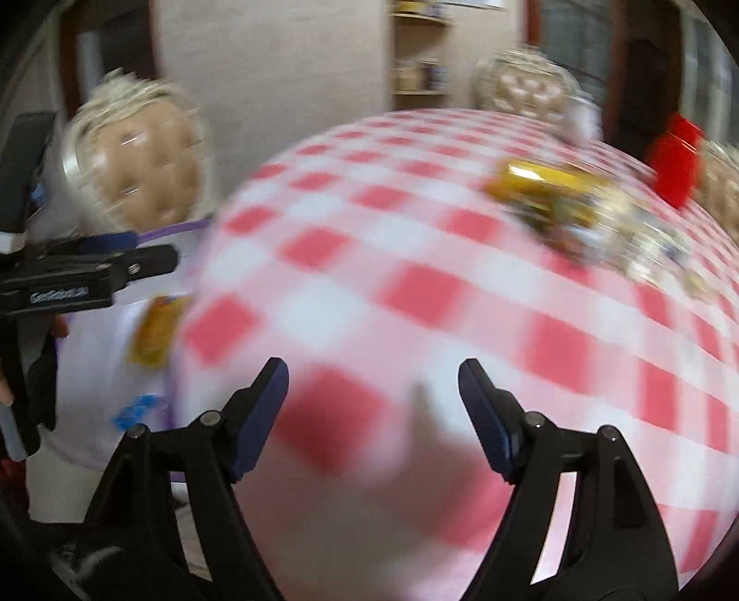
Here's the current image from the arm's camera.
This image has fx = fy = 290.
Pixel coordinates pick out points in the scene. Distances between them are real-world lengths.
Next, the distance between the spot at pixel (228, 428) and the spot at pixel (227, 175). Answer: 1.39m
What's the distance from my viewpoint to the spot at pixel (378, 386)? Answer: 0.16m
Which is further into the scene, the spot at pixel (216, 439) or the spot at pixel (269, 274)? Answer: The spot at pixel (269, 274)
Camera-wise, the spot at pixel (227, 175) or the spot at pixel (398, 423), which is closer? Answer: The spot at pixel (398, 423)
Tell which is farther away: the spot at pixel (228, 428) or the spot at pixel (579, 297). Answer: The spot at pixel (579, 297)
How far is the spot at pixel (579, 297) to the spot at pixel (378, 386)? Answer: 0.18m
